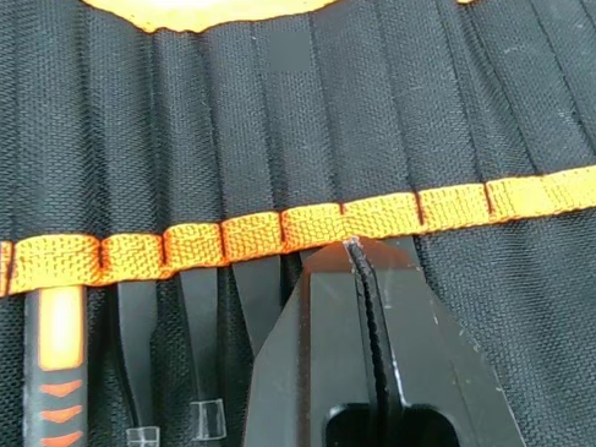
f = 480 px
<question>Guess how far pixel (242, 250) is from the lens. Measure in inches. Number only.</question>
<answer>4.3</answer>
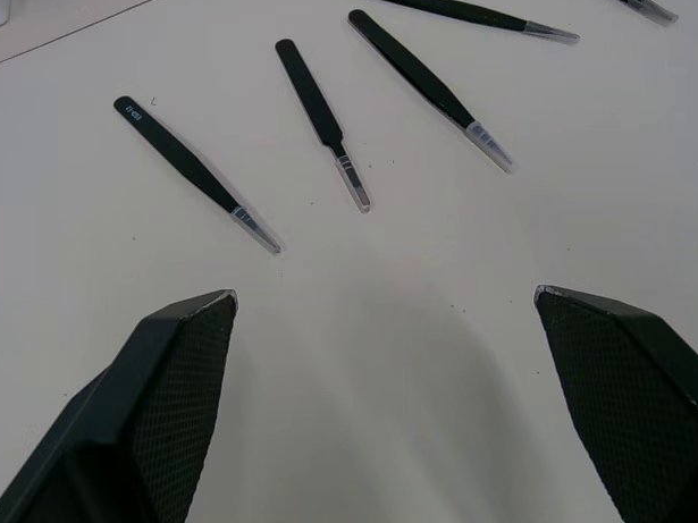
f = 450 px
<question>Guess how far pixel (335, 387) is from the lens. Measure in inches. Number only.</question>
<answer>5.2</answer>
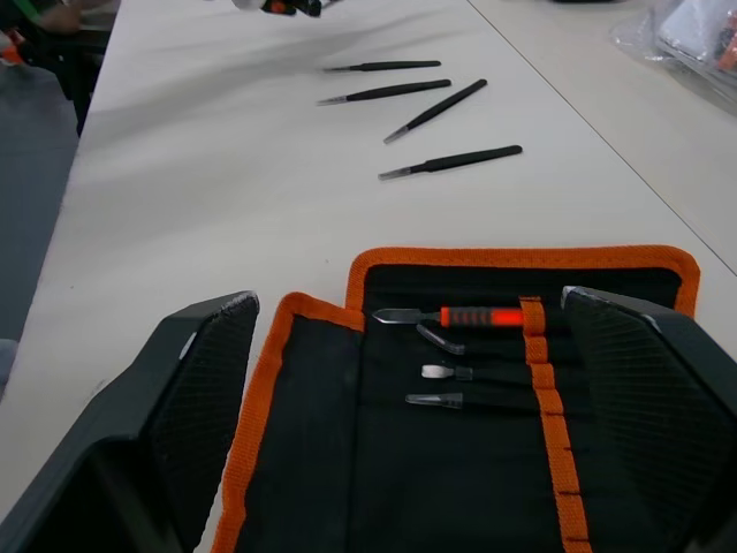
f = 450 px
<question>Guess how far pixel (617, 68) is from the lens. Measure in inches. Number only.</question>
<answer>16.0</answer>
